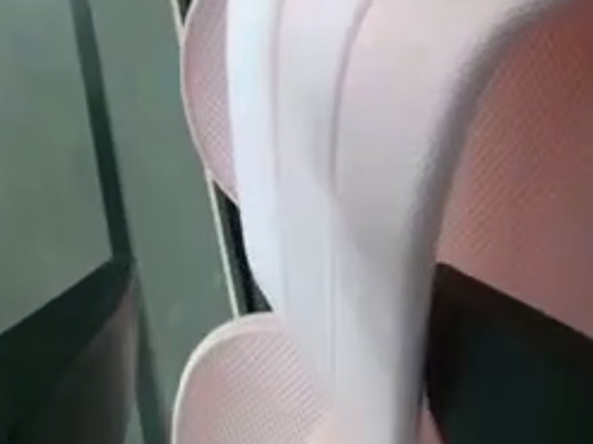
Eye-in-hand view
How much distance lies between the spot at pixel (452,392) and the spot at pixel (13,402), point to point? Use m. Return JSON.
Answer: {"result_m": 0.052}
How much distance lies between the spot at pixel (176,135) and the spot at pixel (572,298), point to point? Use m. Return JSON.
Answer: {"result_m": 1.640}
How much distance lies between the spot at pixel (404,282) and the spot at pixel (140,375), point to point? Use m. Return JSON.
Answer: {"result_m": 1.804}
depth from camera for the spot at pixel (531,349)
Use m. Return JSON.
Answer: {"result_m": 0.081}
